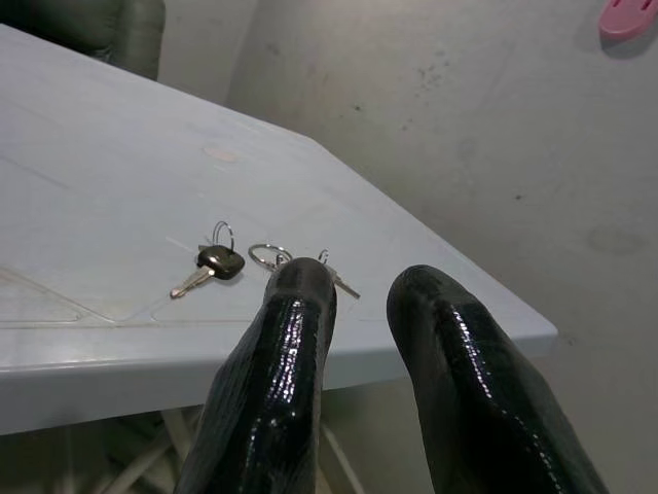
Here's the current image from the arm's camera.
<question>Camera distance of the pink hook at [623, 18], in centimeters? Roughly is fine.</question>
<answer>70cm.</answer>
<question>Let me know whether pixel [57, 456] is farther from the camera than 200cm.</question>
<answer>No.</answer>
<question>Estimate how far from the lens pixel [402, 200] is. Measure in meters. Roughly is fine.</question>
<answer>0.99m.</answer>
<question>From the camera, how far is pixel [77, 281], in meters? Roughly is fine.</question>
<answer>0.26m.</answer>
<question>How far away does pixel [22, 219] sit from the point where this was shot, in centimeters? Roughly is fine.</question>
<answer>29cm.</answer>
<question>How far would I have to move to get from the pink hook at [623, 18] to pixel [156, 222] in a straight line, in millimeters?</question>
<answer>812mm.</answer>
